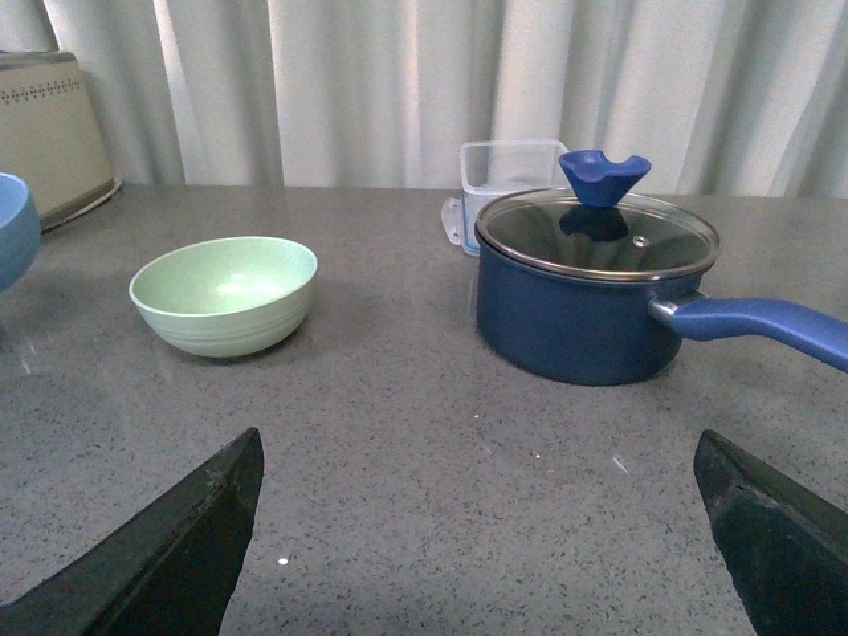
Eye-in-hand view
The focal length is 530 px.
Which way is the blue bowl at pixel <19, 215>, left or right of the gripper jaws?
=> Left.
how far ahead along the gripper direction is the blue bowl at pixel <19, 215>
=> 0.260 m.
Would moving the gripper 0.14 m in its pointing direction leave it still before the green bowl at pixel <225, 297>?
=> Yes.
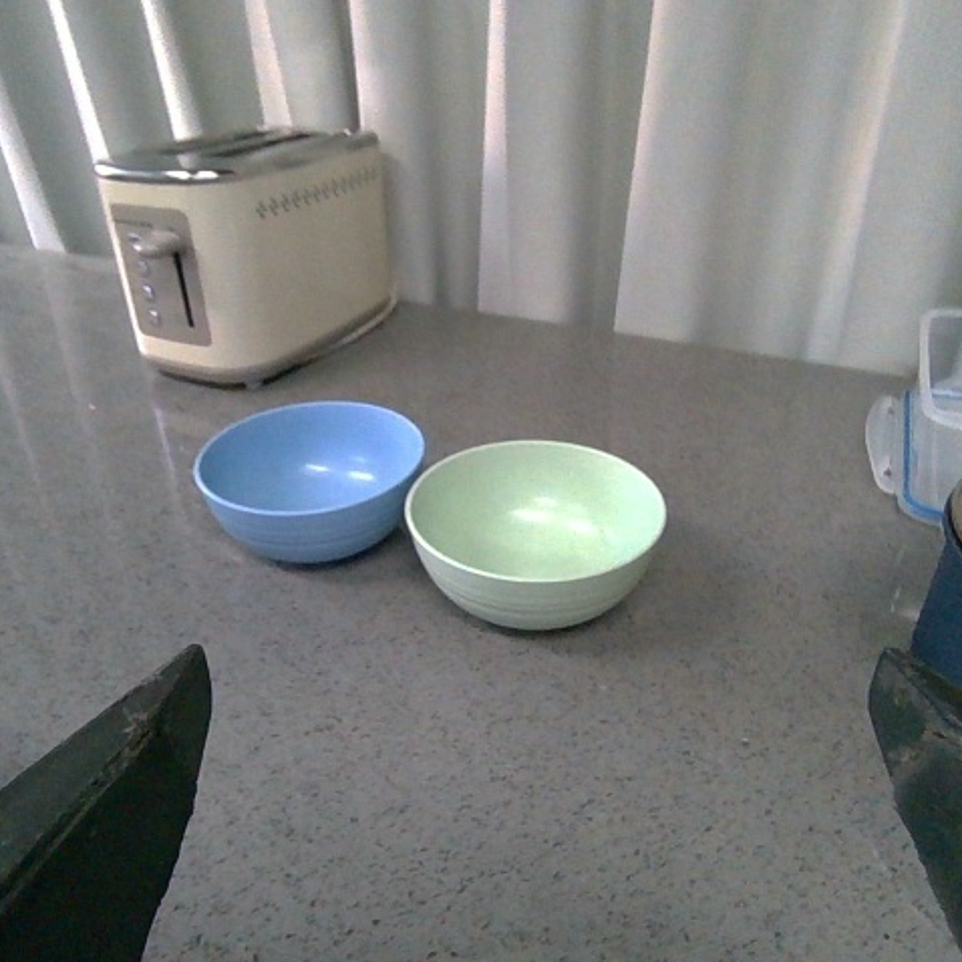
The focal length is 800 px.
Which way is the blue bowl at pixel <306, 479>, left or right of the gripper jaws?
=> Left.
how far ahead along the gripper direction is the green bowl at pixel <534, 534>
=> 0.328 m.
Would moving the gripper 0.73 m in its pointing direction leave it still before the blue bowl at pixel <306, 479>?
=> No.
